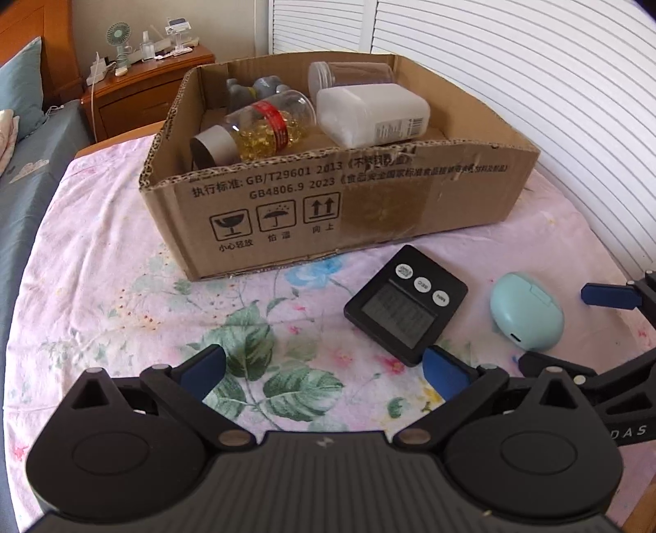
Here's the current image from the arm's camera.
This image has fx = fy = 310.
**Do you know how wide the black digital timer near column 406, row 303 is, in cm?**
5.1 centimeters

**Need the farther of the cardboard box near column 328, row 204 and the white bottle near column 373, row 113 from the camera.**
The white bottle

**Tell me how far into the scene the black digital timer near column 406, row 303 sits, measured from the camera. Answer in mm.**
170 millimeters

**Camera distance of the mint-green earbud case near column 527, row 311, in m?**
0.156 meters

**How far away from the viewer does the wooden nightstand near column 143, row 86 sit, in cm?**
71.0 centimeters

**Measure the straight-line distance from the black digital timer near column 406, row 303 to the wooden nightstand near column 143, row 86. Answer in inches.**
40.8 inches

